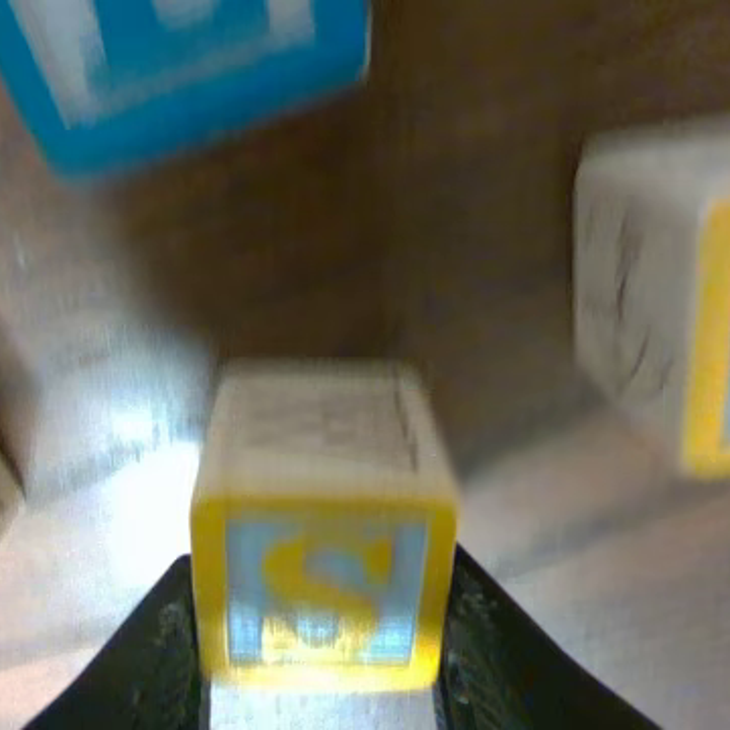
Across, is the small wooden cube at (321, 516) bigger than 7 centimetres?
No.

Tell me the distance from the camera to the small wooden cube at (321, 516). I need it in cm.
Approx. 7.4 centimetres.

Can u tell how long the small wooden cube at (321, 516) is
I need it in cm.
Approx. 4.4 centimetres.

